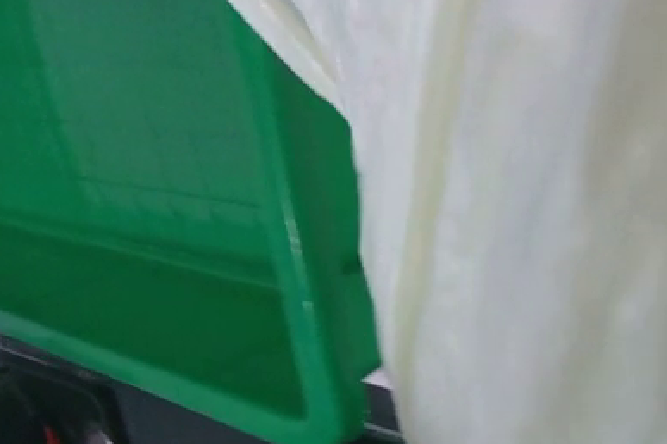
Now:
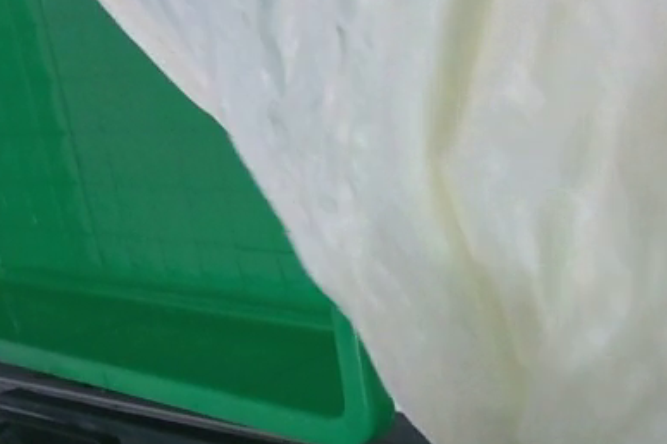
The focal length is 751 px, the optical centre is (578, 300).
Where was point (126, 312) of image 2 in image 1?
[102, 264]
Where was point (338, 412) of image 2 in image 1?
[301, 413]
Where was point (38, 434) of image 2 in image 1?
[34, 381]
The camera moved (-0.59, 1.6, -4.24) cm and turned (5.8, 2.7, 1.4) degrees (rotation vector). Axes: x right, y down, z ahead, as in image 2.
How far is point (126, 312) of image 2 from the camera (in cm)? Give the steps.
In image 1: (102, 264)
Lens distortion: small
With the camera's turn undone = (102, 264) rotated by (-5.8, -2.7, -1.4) degrees = (50, 353)
Shift in x = 50 - 126 = -76 px
Pixels from centre = 50 - 578 = -528 px
Depth = (focal length * move right - pixels from centre * move ahead) / shift = (751 * (-0.59) - (-528) * (-4.24)) / (-76) = (-443.09 - 2238.72) / (-76) = -2681.81 / (-76) = 35.3 cm
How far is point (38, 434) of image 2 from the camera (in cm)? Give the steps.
In image 1: (34, 381)
Lens distortion: too large to triangulate
Depth: about 45.5 cm
